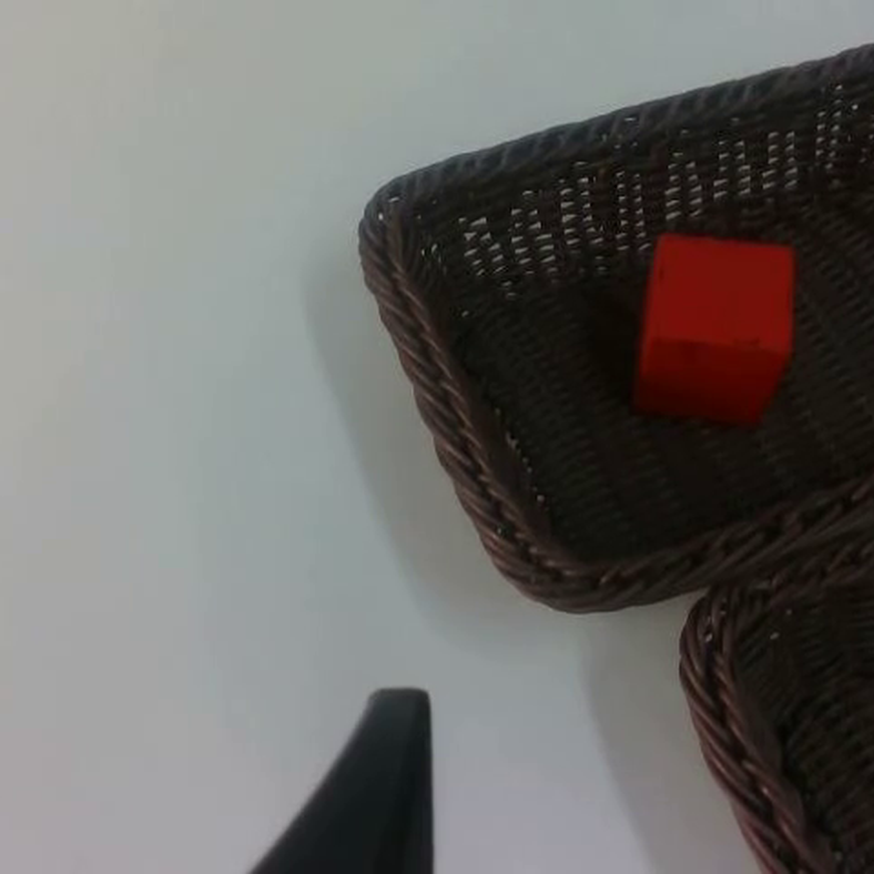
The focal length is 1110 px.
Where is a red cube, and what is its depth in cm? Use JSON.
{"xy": [718, 310], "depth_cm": 39.9}
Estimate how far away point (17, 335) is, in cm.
47.1
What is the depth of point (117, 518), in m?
0.430
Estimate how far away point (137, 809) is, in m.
0.377
